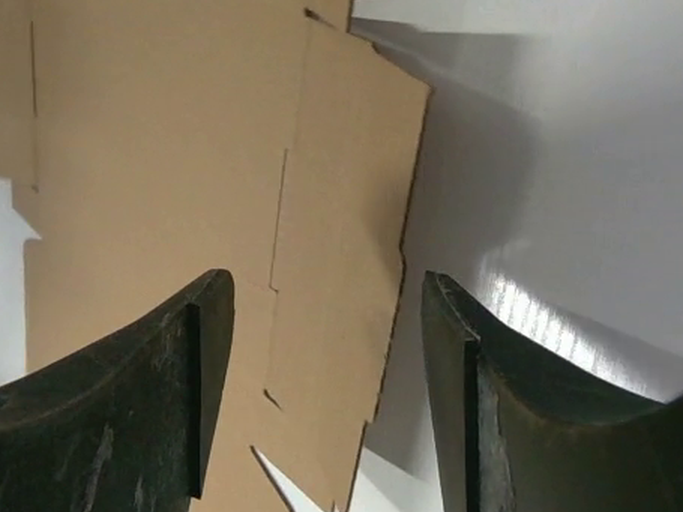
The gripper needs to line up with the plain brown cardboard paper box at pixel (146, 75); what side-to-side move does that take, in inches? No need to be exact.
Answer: Left by 3 inches.
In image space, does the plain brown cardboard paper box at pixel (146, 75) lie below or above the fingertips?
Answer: Above.
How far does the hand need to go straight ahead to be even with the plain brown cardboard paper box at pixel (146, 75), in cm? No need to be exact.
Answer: Approx. 12 centimeters.
